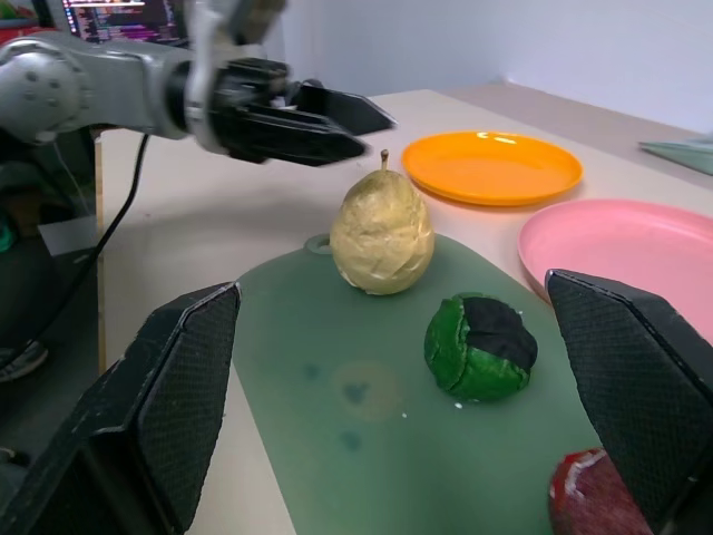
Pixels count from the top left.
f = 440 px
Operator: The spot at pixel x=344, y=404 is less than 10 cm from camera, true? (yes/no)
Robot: No
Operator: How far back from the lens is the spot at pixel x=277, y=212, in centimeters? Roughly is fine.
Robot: 44 cm
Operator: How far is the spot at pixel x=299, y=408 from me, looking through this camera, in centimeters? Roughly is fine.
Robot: 24 cm
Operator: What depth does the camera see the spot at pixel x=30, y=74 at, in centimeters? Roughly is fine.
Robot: 27 cm
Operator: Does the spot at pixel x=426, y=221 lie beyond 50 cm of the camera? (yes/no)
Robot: No
